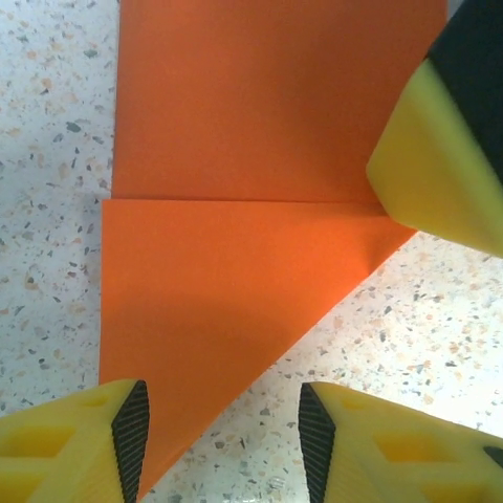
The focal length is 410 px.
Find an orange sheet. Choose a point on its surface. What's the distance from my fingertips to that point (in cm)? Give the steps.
Where the fingertips would meet: pixel (223, 400), depth: about 9.3 cm
Orange sheet: pixel (254, 105), depth: about 12.6 cm
Ahead = object depth - fingertip depth = 12.6 - 9.3 = 3.3 cm
Right of the fingertips: about 1.0 cm
Down from the fingertips: about -7.9 cm
Straight-line distance = sqrt(ahead^2 + right^2 + down^2) = sqrt(3.3^2 + 1.0^2 + (-7.9)^2) = 8.6 cm
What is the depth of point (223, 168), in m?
0.124
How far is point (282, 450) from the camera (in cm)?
12.1
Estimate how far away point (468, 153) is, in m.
0.061
